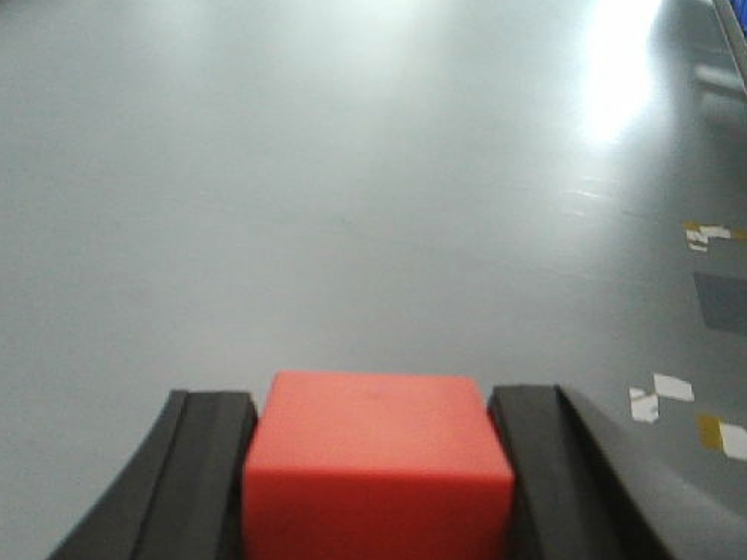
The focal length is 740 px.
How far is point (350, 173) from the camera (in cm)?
190.0
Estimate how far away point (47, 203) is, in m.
1.744
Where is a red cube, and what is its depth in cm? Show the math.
Position in the image: (377, 500)
Edges: (244, 496), (511, 496)
Size in pixels = 511 - 244 = 267 px
Actual size ≈ 3.5 cm
Depth = focal length · actual size / size in pixels = 740 · 3.5 / 267 = 9.7 cm
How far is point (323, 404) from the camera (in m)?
0.111
